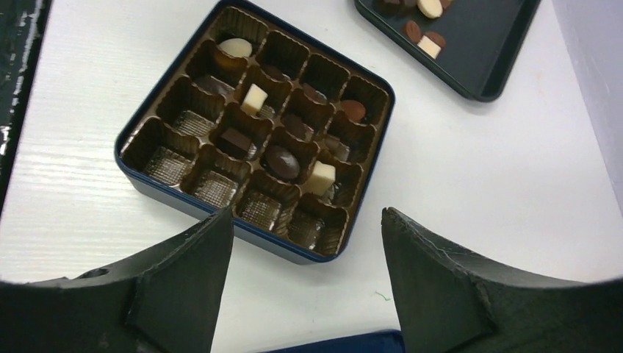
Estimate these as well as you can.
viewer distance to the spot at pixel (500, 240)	14.3 inches
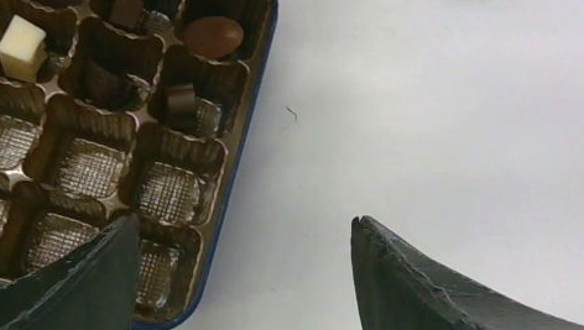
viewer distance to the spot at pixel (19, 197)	9.1 inches
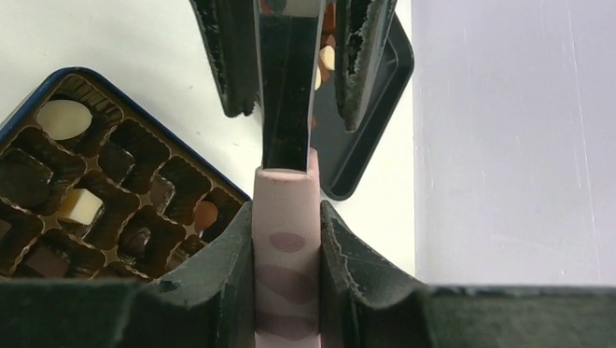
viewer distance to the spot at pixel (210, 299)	2.4 inches
